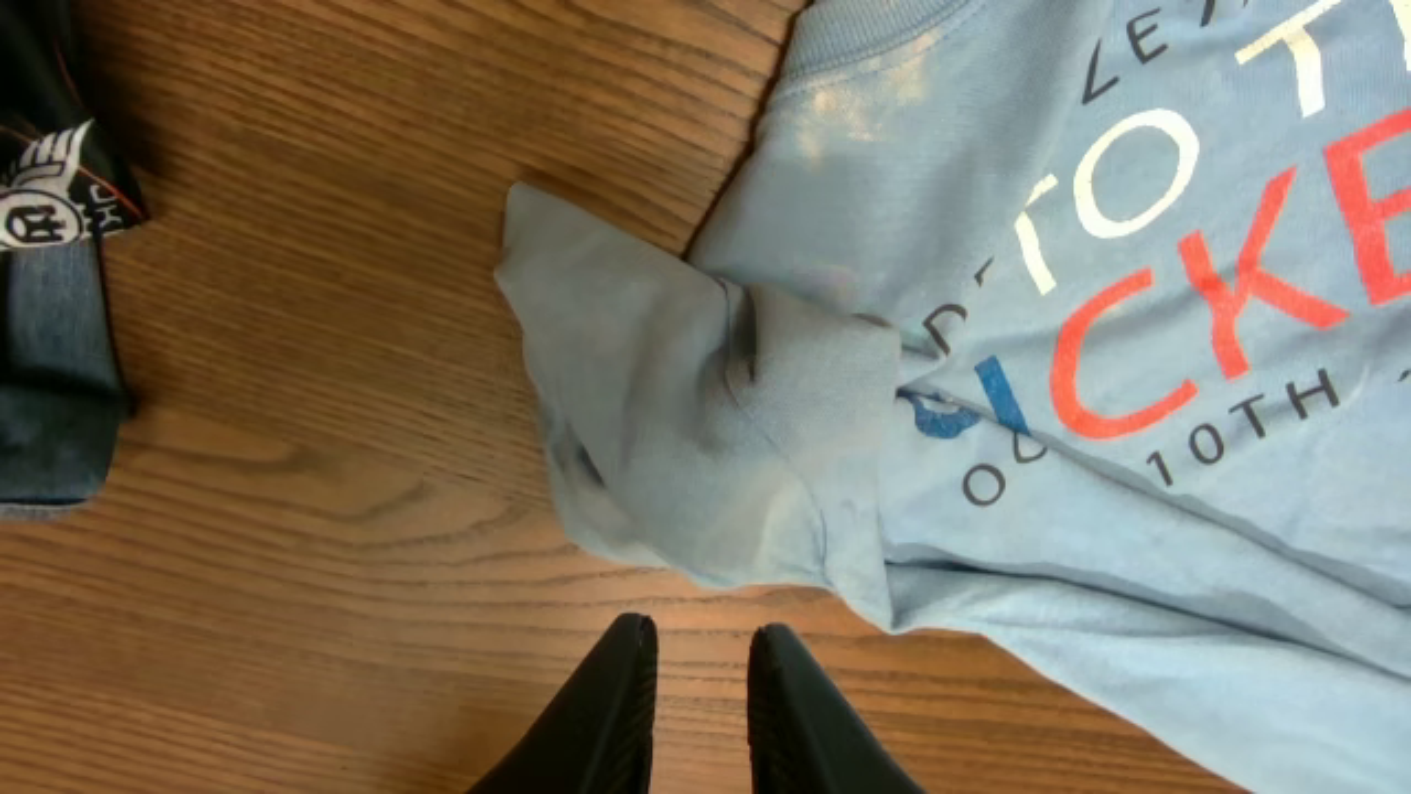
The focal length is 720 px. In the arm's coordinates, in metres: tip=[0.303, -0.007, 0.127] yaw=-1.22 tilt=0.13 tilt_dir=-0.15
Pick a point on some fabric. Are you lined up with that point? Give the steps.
Fabric: pixel (997, 398)
Going straight down, the gripper lands at: (678, 375)
Gap right in the picture ≈ 0.105 m
Gap up in the picture ≈ -0.014 m
Picture right, in the arm's axes = (cos(yaw), sin(yaw)) = (cos(-1.22), sin(-1.22)) = (0.344, -0.939)
Picture up, in the arm's axes = (-sin(yaw), cos(yaw)) = (0.939, 0.344)
Move = gap right * picture right + gap up * picture up = 0.105 * (0.344, -0.939) + (-0.014) * (0.939, 0.344) = (0.023, -0.103) m
New position = tip + move = (0.303, -0.007) + (0.023, -0.103) = (0.326, -0.110) m
Distance to move = sqrt(0.023^2 + (-0.103)^2) = 0.106 m
Lined up (within 0.02 m)? 0.106 >= 0.02, so no
